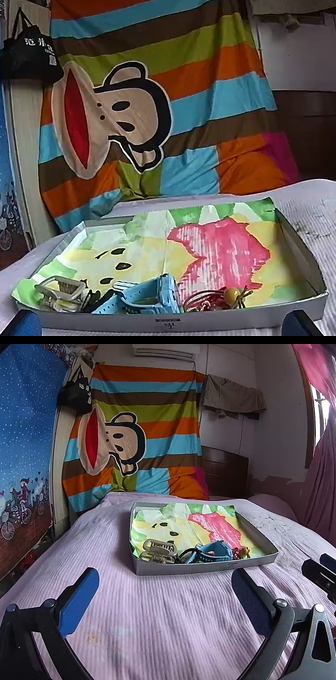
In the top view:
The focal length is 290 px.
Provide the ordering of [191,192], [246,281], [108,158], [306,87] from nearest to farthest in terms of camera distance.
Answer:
1. [246,281]
2. [191,192]
3. [108,158]
4. [306,87]

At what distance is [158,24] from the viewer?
163.6 cm

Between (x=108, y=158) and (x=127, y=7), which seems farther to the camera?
(x=127, y=7)

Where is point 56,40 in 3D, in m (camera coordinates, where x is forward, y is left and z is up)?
(1.567, 0.659, 0.823)

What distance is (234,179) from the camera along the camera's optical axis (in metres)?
1.279

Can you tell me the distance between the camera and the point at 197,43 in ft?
5.271

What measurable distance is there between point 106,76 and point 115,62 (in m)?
0.113

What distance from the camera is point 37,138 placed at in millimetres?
1470

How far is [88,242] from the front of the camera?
0.471m

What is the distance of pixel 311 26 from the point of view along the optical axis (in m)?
1.501

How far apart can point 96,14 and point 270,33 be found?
1.084m

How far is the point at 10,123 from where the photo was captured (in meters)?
1.279

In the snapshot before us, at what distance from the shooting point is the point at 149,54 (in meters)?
1.647

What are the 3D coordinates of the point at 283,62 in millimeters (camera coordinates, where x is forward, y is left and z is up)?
(1585, -695, 677)

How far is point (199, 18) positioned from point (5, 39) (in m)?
1.104

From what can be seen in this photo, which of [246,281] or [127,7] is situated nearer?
[246,281]

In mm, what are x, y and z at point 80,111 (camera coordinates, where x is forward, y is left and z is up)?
(1511, 471, 324)

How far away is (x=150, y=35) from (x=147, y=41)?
1.77 inches

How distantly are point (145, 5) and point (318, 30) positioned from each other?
1074 mm

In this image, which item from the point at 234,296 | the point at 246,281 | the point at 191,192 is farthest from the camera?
the point at 191,192

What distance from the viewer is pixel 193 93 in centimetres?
157.0

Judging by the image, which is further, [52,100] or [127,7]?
[127,7]

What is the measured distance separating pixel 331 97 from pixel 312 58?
26.8 cm
